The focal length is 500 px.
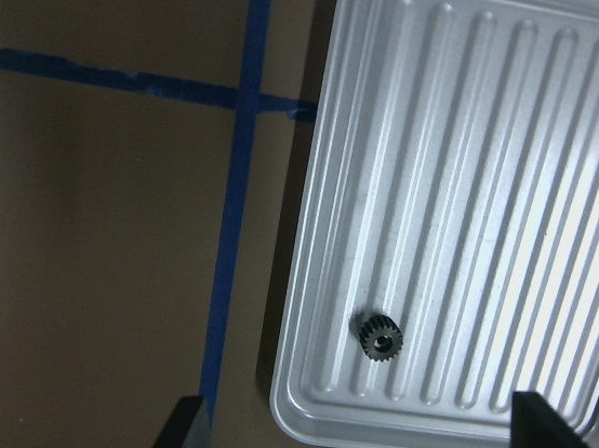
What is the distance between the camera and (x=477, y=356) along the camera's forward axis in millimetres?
267

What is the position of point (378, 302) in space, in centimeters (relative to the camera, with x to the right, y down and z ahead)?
(4.1, 4.1, 26.0)

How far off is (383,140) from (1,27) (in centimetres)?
18.1

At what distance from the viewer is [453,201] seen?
247 millimetres

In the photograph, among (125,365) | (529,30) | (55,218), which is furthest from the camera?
(125,365)

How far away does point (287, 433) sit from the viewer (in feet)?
0.878

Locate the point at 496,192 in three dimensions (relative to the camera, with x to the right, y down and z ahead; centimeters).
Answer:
(9.7, -1.5, 24.5)

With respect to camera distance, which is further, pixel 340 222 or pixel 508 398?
pixel 508 398

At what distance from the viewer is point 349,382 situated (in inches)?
10.70

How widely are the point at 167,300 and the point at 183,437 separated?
5.77 inches

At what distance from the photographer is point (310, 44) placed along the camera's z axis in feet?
0.754

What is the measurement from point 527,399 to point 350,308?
131mm

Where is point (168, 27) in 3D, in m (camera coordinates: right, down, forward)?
(-0.059, -0.089, 0.229)

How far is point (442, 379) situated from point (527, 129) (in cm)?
13.9

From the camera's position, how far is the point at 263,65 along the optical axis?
23.2cm

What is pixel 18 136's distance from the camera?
242 mm

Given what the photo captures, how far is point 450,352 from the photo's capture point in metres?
0.267

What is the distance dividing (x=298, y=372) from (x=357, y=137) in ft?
0.422

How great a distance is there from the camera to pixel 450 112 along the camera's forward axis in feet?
0.775

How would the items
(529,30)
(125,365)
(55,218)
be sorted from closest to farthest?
(529,30) < (55,218) < (125,365)

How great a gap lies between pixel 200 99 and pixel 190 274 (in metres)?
0.087

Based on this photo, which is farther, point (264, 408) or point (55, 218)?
point (264, 408)

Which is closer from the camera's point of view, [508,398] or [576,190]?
[576,190]
